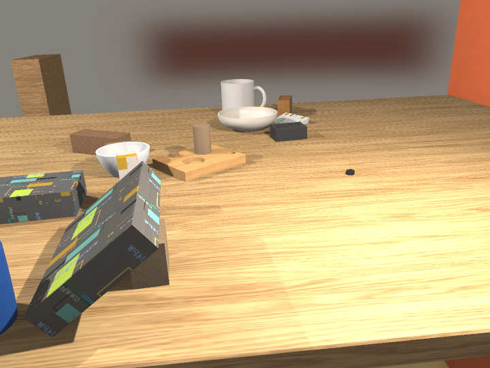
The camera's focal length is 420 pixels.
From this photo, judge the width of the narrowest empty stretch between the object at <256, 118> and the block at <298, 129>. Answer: 23 millimeters
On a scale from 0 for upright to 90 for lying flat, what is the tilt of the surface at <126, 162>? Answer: 0 deg
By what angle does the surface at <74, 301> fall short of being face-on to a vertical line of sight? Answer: 90 deg
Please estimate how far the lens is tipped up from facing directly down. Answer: 69 deg
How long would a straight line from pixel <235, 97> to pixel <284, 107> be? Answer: 134 millimeters
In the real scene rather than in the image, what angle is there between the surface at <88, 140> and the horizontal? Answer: 90 deg
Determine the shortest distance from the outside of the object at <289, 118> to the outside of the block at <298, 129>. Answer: 66 millimeters
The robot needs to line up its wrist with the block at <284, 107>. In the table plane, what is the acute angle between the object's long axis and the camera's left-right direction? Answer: 79 deg
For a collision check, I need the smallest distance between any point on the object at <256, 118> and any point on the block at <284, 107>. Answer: 66 millimeters
